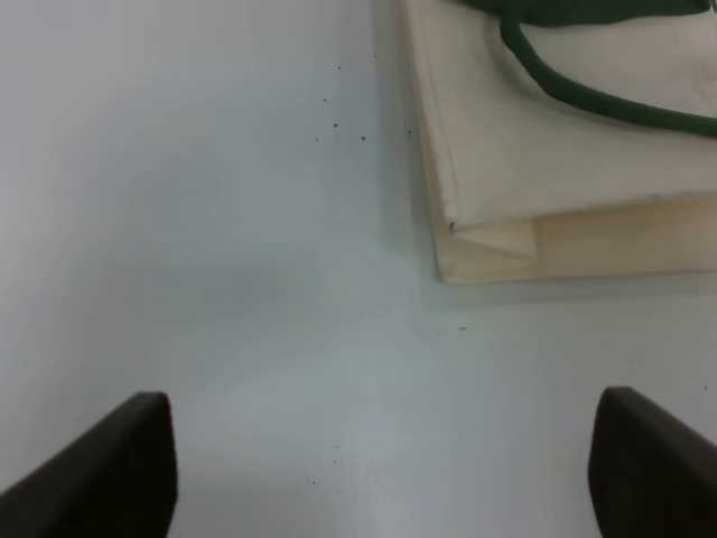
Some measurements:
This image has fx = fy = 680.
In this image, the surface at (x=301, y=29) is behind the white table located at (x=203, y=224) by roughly 10.3 centimeters.
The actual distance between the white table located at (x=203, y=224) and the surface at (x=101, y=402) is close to 12.7 centimeters.
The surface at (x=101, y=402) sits 37.5 centimeters from the camera.
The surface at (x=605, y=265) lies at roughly 40.6 centimeters from the camera.
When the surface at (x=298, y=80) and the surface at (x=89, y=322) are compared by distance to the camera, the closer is the surface at (x=89, y=322).
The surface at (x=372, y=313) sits 40.5 centimeters from the camera.
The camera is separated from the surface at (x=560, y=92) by 43.8 centimeters.
